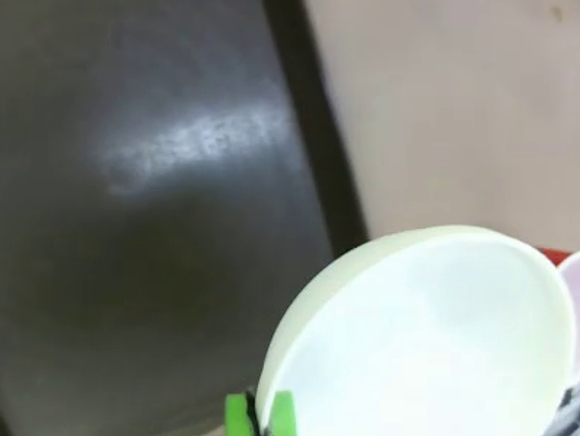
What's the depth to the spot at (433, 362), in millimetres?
173 millimetres

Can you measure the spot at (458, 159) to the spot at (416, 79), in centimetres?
8.3 centimetres

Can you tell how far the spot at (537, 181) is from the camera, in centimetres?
49.5 centimetres

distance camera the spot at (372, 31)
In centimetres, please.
37.6 centimetres

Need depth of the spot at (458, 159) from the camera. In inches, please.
17.3 inches

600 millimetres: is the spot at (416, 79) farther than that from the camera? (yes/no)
no

